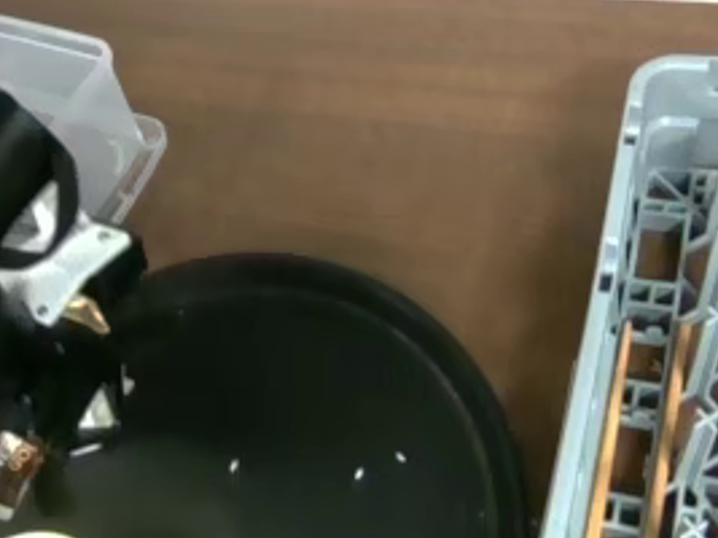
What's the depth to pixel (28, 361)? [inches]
17
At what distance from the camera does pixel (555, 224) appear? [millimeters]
594
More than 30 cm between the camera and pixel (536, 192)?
yes
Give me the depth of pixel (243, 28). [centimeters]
77
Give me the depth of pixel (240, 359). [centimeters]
57
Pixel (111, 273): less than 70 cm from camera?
yes
